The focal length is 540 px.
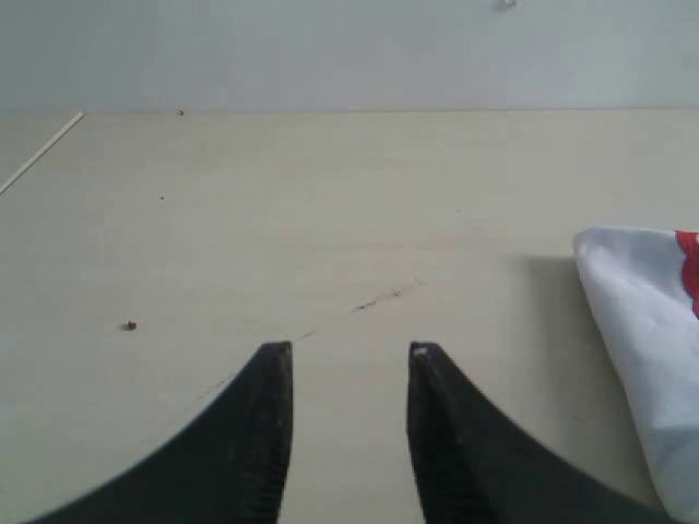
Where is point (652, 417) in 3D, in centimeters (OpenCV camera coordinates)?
(15.6, 9.2, 27.7)

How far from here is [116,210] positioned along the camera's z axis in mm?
501

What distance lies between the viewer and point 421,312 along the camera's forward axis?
0.376 m

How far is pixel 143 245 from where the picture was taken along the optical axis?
0.455 metres

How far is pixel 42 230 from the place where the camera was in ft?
1.560

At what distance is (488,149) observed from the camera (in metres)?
0.583

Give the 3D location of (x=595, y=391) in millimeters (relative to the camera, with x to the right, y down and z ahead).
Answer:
(146, 90, 319)

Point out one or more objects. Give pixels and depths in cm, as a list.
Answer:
- thin dark scratch (382,298): 38.8 cm
- small crumb (129,323): 37.9 cm

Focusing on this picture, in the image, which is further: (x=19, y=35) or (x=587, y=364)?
(x=19, y=35)

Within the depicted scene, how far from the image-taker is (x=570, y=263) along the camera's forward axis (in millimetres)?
418

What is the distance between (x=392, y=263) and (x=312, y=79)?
322mm

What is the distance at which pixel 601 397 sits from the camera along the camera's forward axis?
1.035ft

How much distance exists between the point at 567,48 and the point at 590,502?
2.145ft

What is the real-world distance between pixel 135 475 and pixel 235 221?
42.0 cm

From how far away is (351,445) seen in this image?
29.3 cm

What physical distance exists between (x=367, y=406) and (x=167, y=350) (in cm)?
13.9

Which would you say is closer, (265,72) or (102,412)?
(102,412)

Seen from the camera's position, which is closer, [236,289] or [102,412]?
[102,412]
